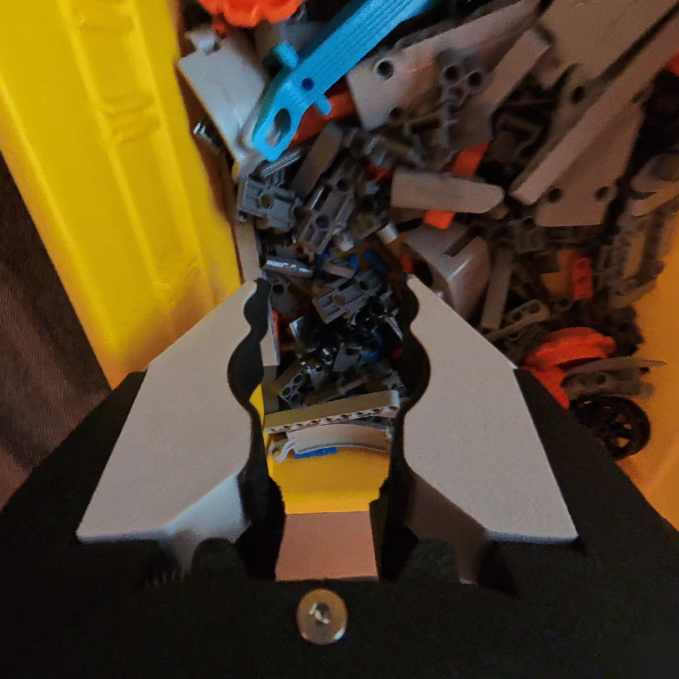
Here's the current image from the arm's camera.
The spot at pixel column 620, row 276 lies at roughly 177 mm from the camera.
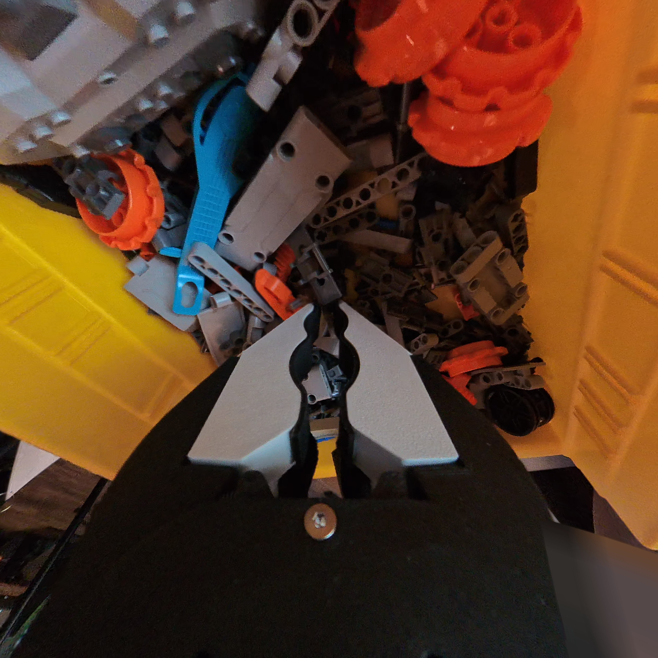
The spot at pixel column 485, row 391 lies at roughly 182 mm from the camera.
